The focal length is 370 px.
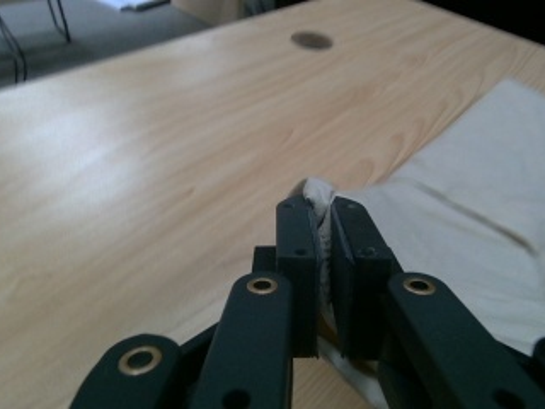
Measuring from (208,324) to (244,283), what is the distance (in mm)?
115

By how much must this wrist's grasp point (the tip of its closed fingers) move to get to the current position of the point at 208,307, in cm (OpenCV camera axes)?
(-4.5, 4.3, 7.1)

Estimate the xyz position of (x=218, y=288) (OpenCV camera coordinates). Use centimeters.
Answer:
(-2.8, 4.4, 19.2)

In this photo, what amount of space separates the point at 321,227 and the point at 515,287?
15.5cm

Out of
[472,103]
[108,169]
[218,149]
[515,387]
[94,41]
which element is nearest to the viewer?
[515,387]

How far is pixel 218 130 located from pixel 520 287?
22.4 cm

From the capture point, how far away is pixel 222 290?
19.1 cm

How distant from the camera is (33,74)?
4.954 ft

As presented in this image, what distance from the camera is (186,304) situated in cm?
18.5

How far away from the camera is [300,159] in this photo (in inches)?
10.62

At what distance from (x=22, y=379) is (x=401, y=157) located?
0.858 feet

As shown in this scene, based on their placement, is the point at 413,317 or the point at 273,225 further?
the point at 273,225

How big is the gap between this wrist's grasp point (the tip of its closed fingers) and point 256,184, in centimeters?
13.8

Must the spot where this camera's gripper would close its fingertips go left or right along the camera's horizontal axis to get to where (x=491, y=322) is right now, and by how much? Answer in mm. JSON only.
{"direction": "right", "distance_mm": 99}

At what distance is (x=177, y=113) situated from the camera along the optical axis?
11.66 inches

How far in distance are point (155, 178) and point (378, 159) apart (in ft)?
0.528

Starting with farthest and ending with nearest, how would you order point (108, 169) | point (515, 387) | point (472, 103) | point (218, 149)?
point (472, 103) > point (218, 149) > point (108, 169) > point (515, 387)

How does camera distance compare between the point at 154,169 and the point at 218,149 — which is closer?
the point at 154,169

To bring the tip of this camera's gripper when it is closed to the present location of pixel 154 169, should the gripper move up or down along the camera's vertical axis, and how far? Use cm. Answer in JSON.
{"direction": "up", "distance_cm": 3.1}

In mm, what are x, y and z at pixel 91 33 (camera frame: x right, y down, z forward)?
(-879, -830, 1809)

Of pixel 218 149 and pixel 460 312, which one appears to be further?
pixel 218 149

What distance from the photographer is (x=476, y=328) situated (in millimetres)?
59

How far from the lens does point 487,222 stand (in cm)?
23.3

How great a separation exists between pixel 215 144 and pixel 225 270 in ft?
0.359

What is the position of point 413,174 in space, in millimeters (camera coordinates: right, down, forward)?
(102, -22, 265)

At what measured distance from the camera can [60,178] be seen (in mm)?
237

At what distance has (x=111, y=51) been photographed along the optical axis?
1698mm
